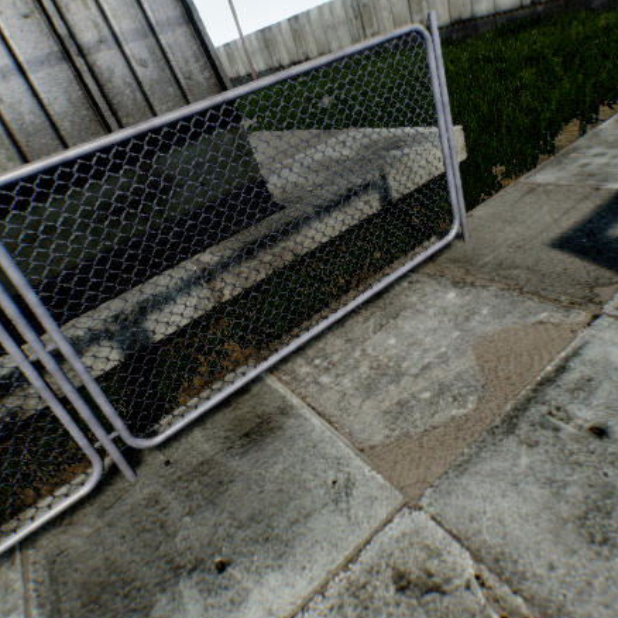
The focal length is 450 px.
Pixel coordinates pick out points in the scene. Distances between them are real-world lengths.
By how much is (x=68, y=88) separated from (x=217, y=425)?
3.79 metres

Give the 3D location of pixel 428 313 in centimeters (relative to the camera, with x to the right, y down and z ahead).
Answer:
(104, 2, 391)

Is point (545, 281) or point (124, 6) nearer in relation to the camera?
point (545, 281)

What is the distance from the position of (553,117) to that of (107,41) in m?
6.51

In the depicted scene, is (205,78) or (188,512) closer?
(188,512)

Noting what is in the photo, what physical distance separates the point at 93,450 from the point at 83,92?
12.1ft

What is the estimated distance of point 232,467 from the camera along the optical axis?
3189mm

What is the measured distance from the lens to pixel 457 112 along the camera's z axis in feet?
29.3

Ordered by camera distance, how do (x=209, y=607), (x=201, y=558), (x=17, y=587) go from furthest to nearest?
(x=17, y=587), (x=201, y=558), (x=209, y=607)

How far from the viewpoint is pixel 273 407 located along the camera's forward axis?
355 centimetres

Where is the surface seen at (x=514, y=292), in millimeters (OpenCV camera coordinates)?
(1739, -154, 3797)

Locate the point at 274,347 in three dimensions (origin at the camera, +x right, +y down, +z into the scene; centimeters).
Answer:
(-31, 33, 419)

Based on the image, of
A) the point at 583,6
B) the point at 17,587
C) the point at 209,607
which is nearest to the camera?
the point at 209,607

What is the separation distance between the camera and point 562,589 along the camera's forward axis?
2.07 meters

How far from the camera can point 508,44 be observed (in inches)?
535

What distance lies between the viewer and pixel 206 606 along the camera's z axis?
249cm

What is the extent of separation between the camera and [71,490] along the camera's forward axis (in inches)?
137

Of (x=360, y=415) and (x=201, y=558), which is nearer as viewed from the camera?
(x=201, y=558)

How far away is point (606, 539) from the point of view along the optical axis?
216 centimetres

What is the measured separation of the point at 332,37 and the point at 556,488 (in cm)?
3048

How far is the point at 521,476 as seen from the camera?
8.27ft

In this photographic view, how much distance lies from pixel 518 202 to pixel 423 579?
13.9 feet

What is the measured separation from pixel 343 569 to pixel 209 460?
1266 millimetres
